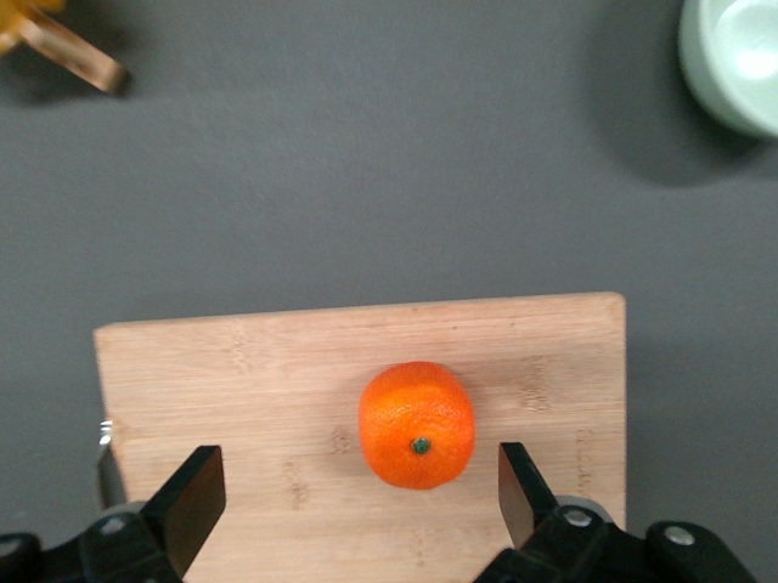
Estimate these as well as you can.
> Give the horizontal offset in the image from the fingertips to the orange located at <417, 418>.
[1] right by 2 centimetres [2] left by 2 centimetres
[1] right by 2 centimetres
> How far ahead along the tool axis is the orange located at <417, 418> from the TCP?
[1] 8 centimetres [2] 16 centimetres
[1] 8 centimetres
